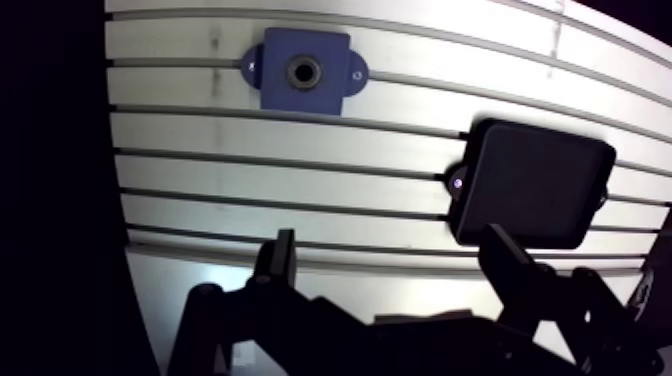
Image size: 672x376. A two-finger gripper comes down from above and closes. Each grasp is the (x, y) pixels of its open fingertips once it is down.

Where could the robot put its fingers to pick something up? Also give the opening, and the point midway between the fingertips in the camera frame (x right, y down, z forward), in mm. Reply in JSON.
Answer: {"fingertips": [[549, 147], [556, 122]], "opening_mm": 31, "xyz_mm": [262, -64, 374]}

